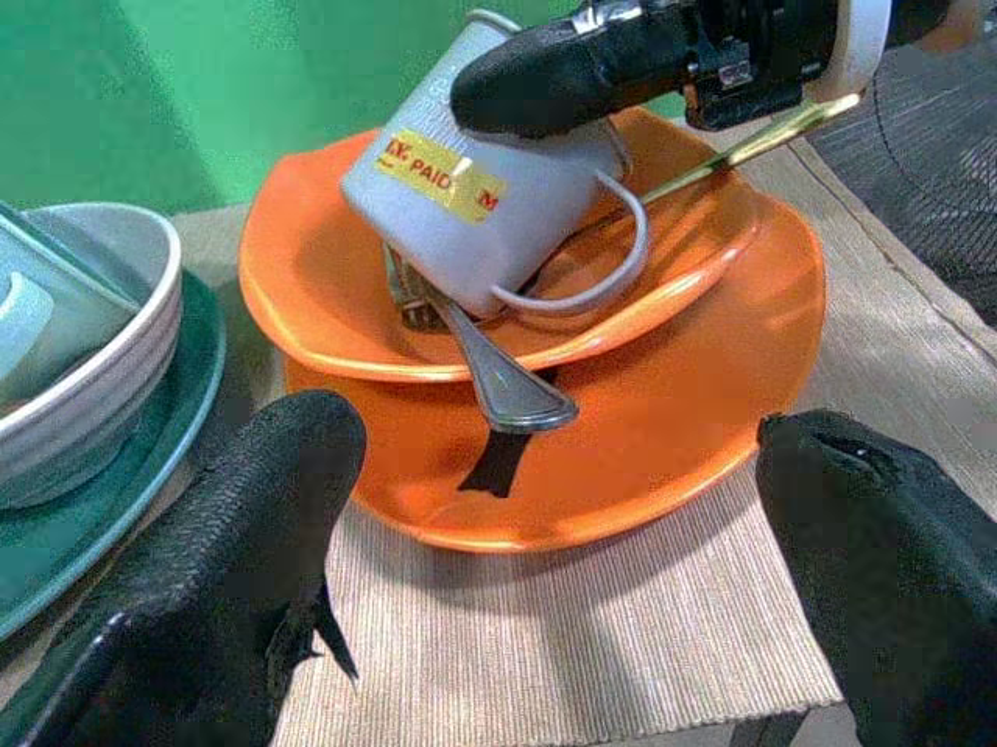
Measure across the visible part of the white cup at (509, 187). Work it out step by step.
Physical size ≈ 9.3 cm
Edge pixels: (410, 95), (619, 291)
Size in pixels = sqrt((619 - 410)^2 + (291 - 95)^2) = 287 px
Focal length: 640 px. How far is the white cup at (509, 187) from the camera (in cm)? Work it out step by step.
Depth = focal length * physical size / size in pixels = 640 * 9.3 / 287 = 20.7 cm
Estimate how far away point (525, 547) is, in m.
0.167
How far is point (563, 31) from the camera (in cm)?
16.8
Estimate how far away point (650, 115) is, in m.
0.258
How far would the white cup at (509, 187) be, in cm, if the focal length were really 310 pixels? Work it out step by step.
Depth = focal length * physical size / size in pixels = 310 * 9.3 / 287 = 10.0 cm
